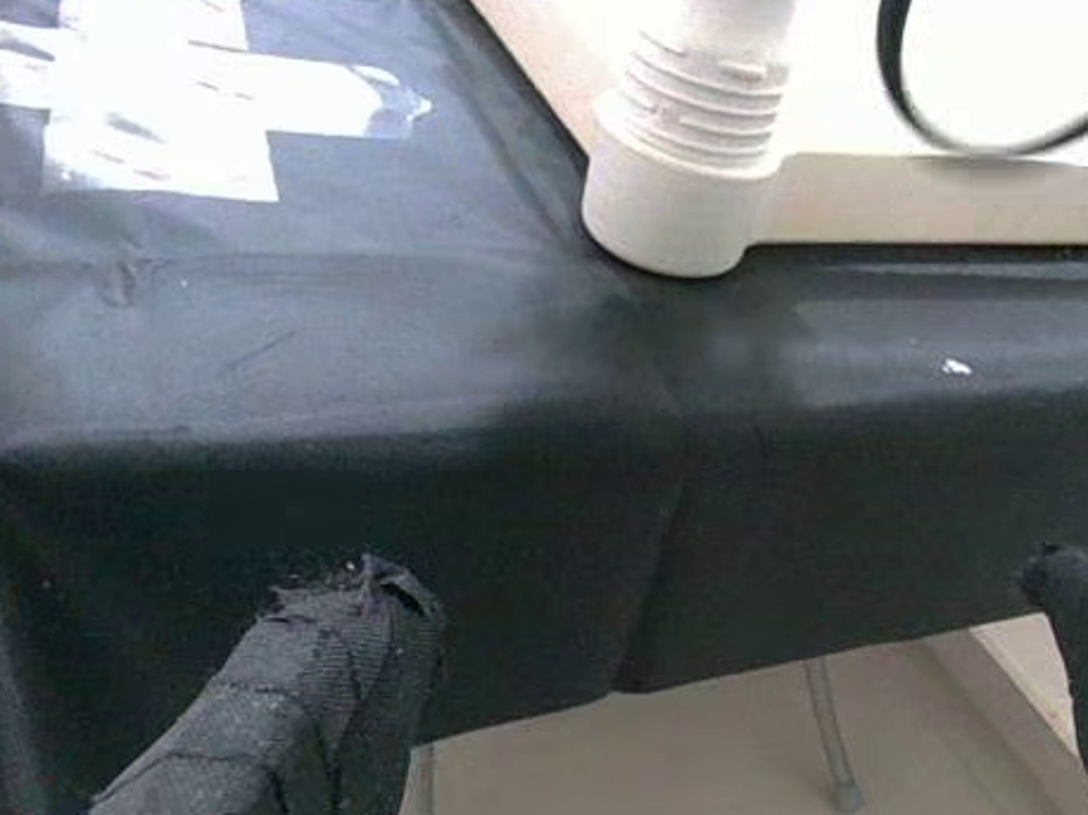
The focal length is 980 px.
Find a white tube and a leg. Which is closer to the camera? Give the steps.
White tube: at (682, 158), depth ≈ 26.2 cm
Leg: at (846, 794), depth ≈ 97.8 cm
Depths: 26.2 < 97.8
Closer to the camera: white tube
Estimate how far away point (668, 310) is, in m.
0.276
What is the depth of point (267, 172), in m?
0.271
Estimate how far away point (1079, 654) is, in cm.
9.6
